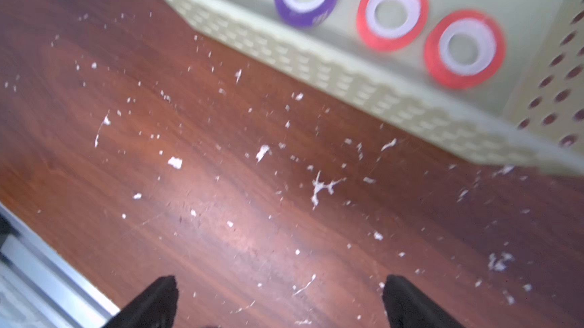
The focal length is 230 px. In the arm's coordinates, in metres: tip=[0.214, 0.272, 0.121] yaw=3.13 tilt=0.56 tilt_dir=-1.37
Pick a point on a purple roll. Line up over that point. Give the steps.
Purple roll: at (300, 14)
Where the gripper would land: (286, 233)
Error right in the picture ≈ 0.013 m
Error up in the picture ≈ 0.180 m
Picture right, in the arm's axes = (cos(yaw), sin(yaw)) = (cos(3.13), sin(3.13)) = (-1.000, 0.012)
Picture up, in the arm's axes = (-sin(yaw), cos(yaw)) = (-0.012, -1.000)
Move = error right · picture right + error up · picture up = 0.013 · (-1.000, 0.012) + 0.180 · (-0.012, -1.000) = (-0.015, -0.180) m
Target = tip + move = (0.214, 0.272) + (-0.015, -0.180) = (0.199, 0.092) m
Length of the move = √((-0.015)² + (-0.180)²) = 0.181 m
Lined up before the move (within 0.02 m)? 0.181 ≥ 0.02, so no
